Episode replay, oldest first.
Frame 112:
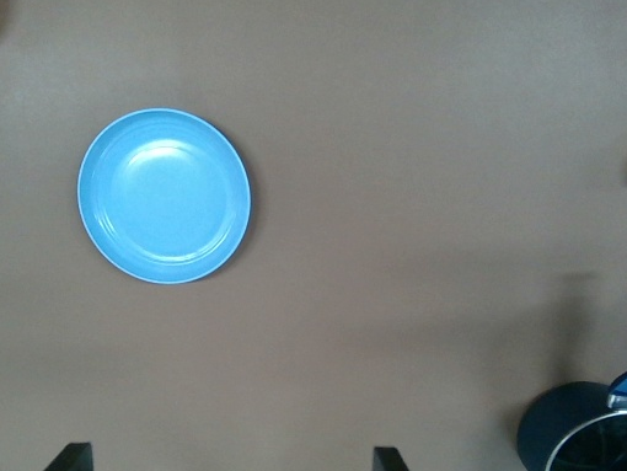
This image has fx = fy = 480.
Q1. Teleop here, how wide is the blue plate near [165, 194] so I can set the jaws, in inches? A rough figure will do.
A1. 8

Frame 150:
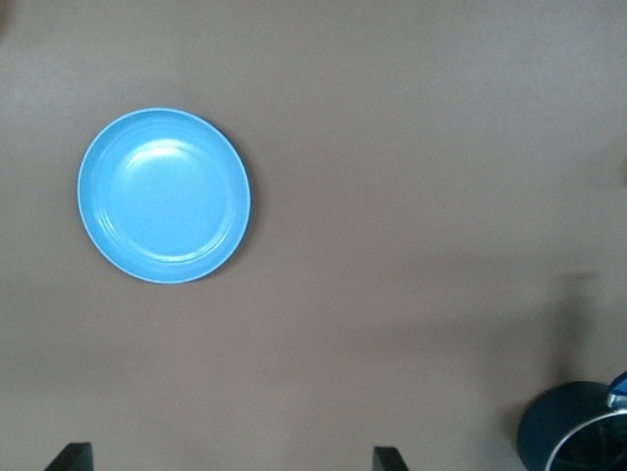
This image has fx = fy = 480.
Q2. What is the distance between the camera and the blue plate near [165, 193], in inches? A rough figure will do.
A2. 22

